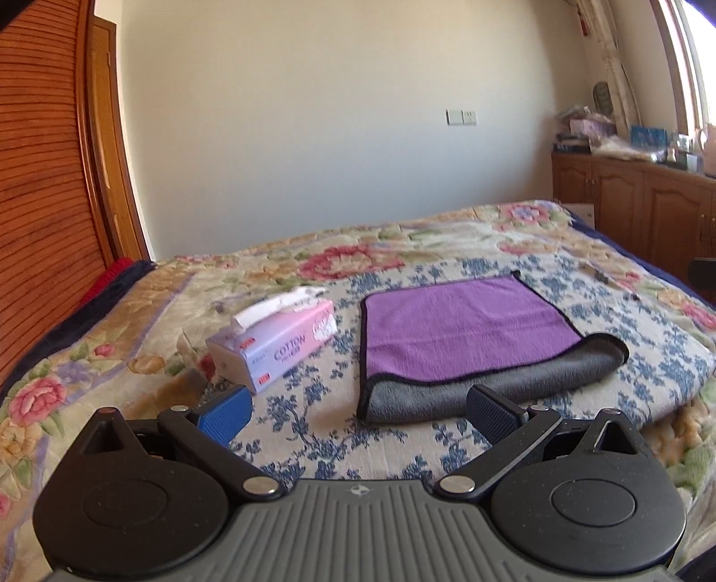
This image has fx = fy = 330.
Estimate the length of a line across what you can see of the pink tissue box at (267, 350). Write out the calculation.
True span ≈ 17.1 cm
Edges: (216, 369), (336, 326)
Span in the image = √((336 - 216)² + (369 - 326)²) = 127 px
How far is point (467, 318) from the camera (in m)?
0.451
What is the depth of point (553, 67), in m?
1.375
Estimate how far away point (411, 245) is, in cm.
90.9
